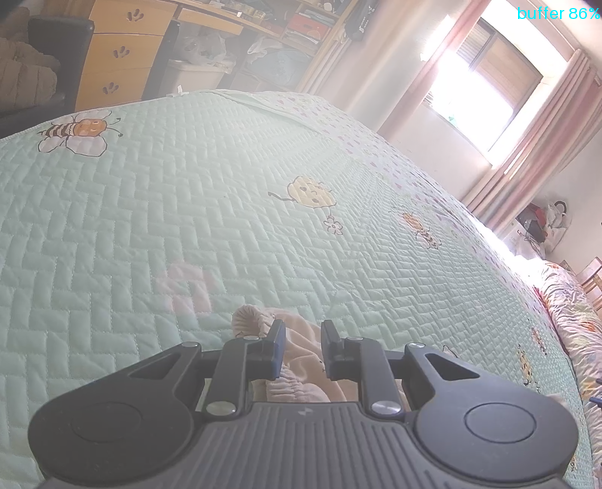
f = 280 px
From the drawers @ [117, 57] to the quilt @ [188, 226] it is 99.5 centimetres.
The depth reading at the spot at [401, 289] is 35.6 centimetres.
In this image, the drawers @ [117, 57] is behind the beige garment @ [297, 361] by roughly 47.6 centimetres.
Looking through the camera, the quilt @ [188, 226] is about 23.6 centimetres away.
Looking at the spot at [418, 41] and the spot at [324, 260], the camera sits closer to the spot at [324, 260].
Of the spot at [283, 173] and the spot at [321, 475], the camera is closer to the spot at [321, 475].
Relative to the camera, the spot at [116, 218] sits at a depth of 19.4 centimetres.
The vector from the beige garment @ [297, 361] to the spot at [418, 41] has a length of 224.7 centimetres.
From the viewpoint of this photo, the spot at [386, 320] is 29.4 centimetres away.
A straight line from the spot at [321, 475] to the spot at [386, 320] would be 26.6 centimetres long.
